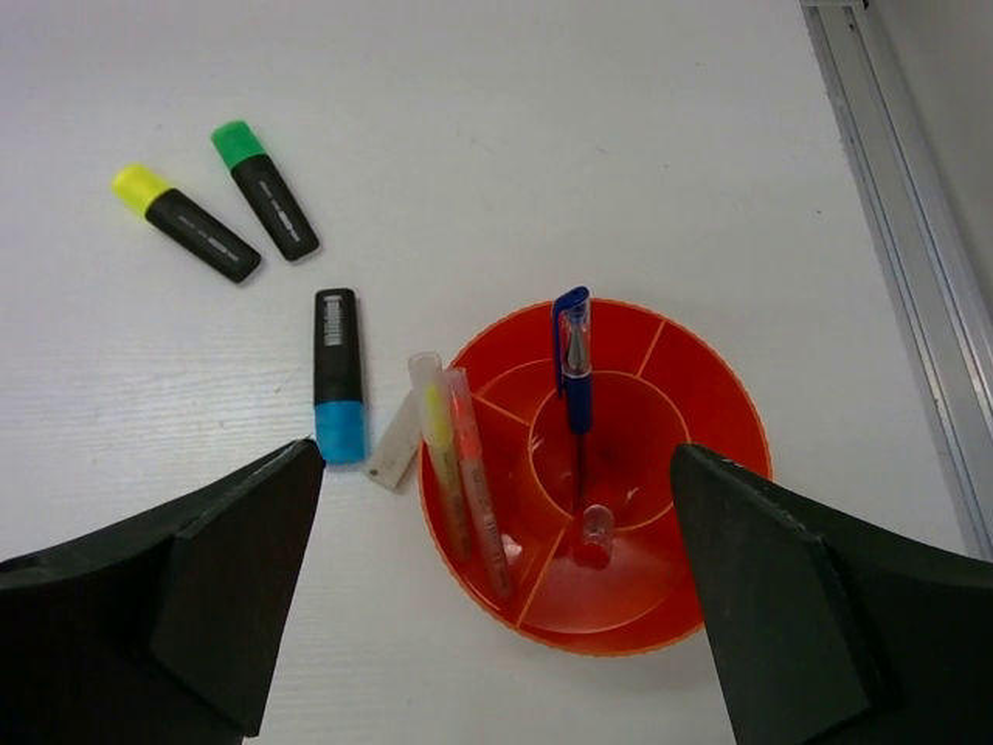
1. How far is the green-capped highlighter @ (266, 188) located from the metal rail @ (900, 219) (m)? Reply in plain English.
The distance from the green-capped highlighter @ (266, 188) to the metal rail @ (900, 219) is 0.437 m.
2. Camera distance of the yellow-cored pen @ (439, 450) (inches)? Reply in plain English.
Along the camera's viewing axis, the yellow-cored pen @ (439, 450) is 9.8 in out.
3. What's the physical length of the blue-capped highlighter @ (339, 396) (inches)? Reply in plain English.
The physical length of the blue-capped highlighter @ (339, 396) comes to roughly 4.1 in.
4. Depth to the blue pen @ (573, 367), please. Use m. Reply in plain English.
The blue pen @ (573, 367) appears at a camera distance of 0.220 m.
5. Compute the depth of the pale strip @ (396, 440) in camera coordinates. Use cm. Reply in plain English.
The pale strip @ (396, 440) has a depth from the camera of 33.4 cm.
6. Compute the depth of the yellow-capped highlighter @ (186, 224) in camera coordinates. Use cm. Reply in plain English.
The distance from the camera to the yellow-capped highlighter @ (186, 224) is 36.8 cm.
